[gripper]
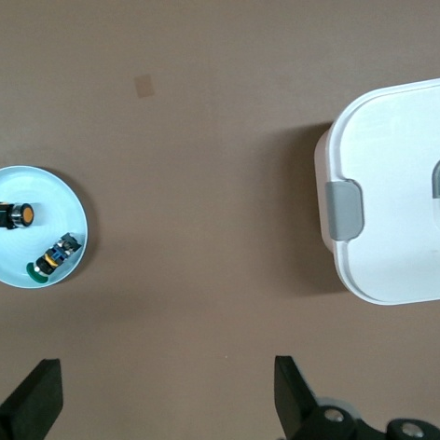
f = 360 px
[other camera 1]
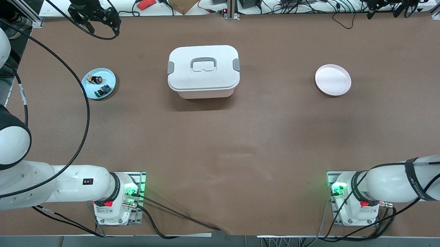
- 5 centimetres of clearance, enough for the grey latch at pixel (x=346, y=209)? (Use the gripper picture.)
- Yep
